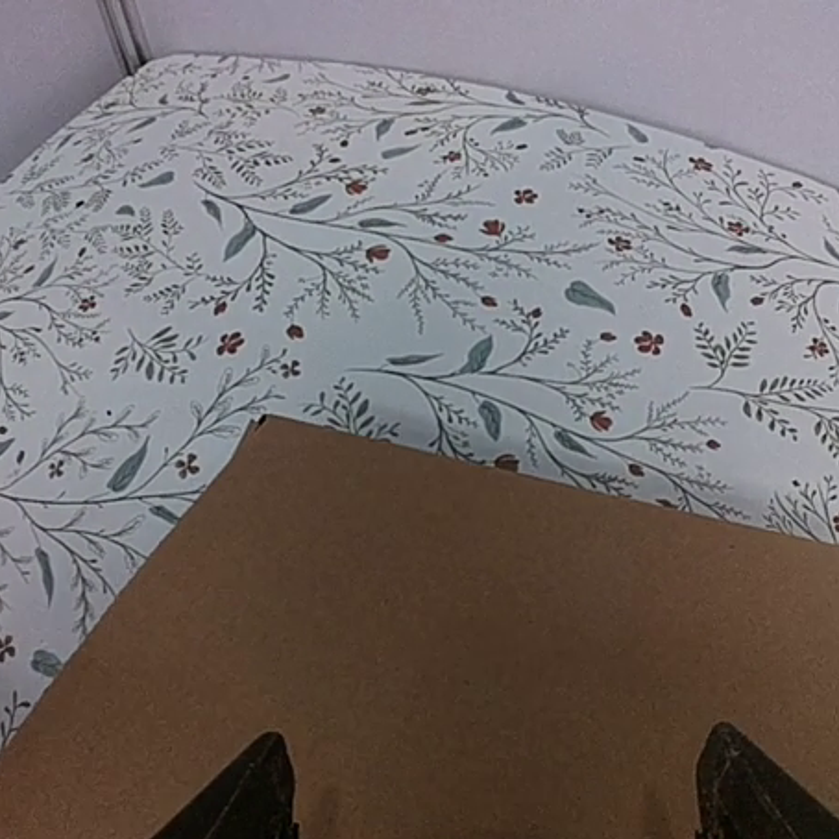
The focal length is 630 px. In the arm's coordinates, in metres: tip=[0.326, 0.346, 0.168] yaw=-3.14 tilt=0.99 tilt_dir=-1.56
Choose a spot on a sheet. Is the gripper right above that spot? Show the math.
Sheet: at (510, 281)
Where the gripper would land: (495, 774)
Gap right in the image ≈ 0.013 m
Gap up in the image ≈ 0.264 m
Image right, in the arm's axes = (cos(yaw), sin(yaw)) = (cos(-3.14), sin(-3.14)) = (-1.000, -0.002)
Image up, in the arm's axes = (-sin(yaw), cos(yaw)) = (0.002, -1.000)
Move = gap right × image right + gap up × image up = 0.013 × (-1.000, -0.002) + 0.264 × (0.002, -1.000) = (-0.012, -0.264) m
Goal = tip + move = (0.326, 0.346) + (-0.012, -0.264) = (0.314, 0.082) m
Length of the move = √((-0.012)² + (-0.264)²) = 0.264 m
Lined up (within 0.02 m)? 0.264 ≥ 0.02, so no
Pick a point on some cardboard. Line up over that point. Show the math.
Cardboard: at (494, 660)
Where the gripper would land: (495, 774)
Gap right in the image ≈ 0.000 m
Gap up in the image ≈ 0.033 m
Image right, in the arm's axes = (cos(yaw), sin(yaw)) = (cos(-3.14), sin(-3.14)) = (-1.000, -0.002)
Image up, in the arm's axes = (-sin(yaw), cos(yaw)) = (0.002, -1.000)
Move = gap right × image right + gap up × image up = 0.000 × (-1.000, -0.002) + 0.033 × (0.002, -1.000) = (0.000, -0.033) m
Goal = tip + move = (0.326, 0.346) + (0.000, -0.033) = (0.326, 0.313) m
Length of the move = √(0.000² + (-0.033)²) = 0.033 m
Lined up already (within 0.02 m)? 0.033 ≥ 0.02, so no
